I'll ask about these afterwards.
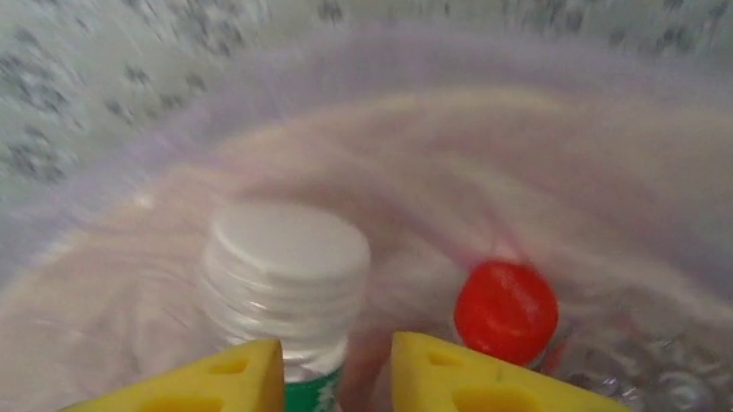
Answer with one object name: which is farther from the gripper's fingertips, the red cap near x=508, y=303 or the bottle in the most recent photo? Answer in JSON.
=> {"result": "red cap"}
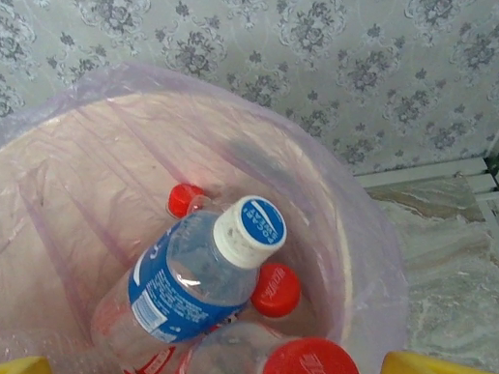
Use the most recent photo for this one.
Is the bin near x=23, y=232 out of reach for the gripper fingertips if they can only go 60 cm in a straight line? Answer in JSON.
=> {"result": false}
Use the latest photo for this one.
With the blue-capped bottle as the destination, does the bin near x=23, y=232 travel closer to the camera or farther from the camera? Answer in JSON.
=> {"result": "closer"}
